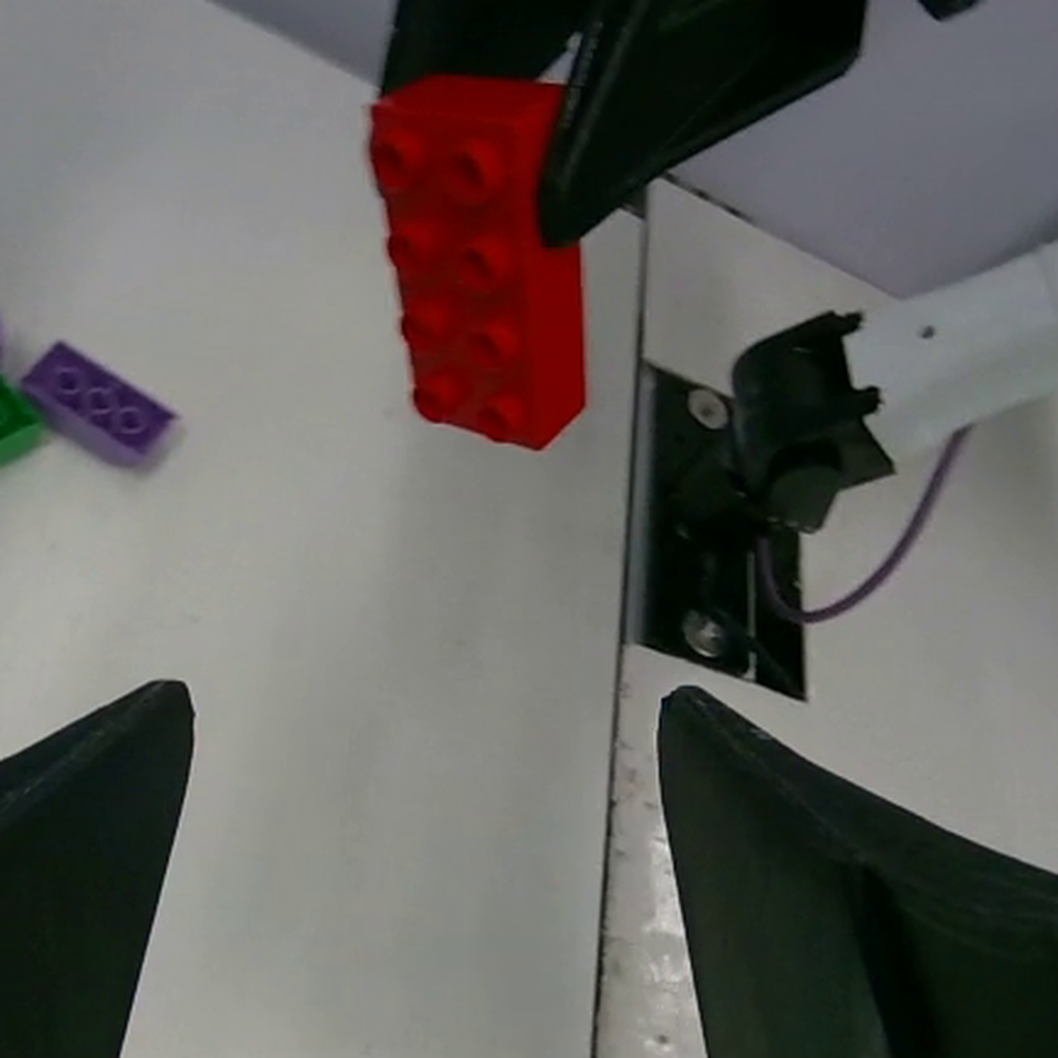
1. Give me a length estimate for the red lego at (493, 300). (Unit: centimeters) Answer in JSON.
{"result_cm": 6.6}
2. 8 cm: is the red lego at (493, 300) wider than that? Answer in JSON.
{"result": false}
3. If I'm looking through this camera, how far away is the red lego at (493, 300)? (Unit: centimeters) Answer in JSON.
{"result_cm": 17.4}
